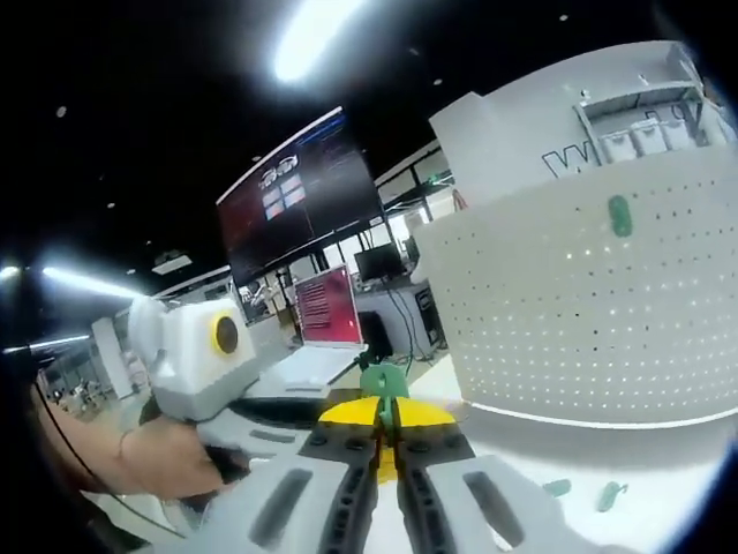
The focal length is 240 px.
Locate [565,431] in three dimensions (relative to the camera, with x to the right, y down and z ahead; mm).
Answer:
(295, 239, 258)

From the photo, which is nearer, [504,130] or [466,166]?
[504,130]

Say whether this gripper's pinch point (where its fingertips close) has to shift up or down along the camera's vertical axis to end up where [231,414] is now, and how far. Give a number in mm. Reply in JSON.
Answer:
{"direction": "down", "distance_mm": 20}

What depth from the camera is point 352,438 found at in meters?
0.068

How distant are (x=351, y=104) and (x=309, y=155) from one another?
86.51 inches

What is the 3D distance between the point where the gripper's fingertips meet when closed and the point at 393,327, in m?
2.559

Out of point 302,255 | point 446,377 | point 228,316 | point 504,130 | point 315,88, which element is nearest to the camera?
point 228,316

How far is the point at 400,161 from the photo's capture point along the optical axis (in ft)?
12.725

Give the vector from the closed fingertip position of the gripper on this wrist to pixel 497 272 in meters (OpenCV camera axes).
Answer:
(0.147, -0.070, 0.188)

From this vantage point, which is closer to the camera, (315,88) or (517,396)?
(517,396)

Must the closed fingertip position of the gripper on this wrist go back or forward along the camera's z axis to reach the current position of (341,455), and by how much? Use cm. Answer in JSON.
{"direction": "back", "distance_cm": 7.0}

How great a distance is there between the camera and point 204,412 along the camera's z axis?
9.1 cm

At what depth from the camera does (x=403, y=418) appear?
82mm

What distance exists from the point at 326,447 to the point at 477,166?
9.690 ft

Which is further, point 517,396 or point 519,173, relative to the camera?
point 519,173

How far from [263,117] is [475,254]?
251.2 cm

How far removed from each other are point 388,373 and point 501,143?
2.876 metres

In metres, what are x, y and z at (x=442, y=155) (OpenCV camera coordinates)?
(0.926, -2.035, 3.418)

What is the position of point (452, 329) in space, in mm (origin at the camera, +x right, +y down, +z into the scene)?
(122, 82, 418)

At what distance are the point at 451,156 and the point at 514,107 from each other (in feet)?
3.388

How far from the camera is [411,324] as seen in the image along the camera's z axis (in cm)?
259.8

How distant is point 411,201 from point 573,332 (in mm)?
4318

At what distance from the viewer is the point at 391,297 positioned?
2581mm

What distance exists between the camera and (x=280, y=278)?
4.147m

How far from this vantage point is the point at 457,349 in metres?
0.424

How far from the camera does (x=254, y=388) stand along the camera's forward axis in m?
0.139

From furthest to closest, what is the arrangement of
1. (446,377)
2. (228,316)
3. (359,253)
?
(359,253)
(446,377)
(228,316)
